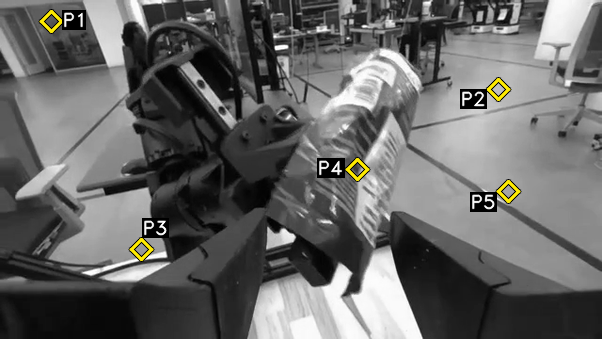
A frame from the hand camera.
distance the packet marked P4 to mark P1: 739 cm.
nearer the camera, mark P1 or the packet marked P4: The packet marked P4.
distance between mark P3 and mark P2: 486 cm.
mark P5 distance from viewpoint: 227 cm.
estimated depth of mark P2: 437 cm.
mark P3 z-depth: 197 cm.
